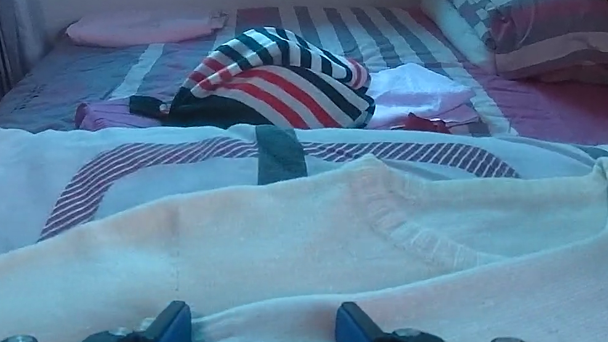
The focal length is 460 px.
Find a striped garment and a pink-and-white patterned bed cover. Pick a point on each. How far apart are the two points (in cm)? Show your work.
Striped garment: at (265, 76), depth: about 67.0 cm
Pink-and-white patterned bed cover: at (74, 76), depth: about 112.9 cm
Gap in the image plane: about 53.5 cm
Depth gap = 112.9 - 67.0 = 45.9 cm
Distance = sqrt(gap in the image plane^2 + depth gap^2) = sqrt(53.5^2 + 45.9^2) = 70.5 cm
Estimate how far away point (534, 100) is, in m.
0.935
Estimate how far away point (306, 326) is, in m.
0.157
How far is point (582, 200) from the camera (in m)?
0.209
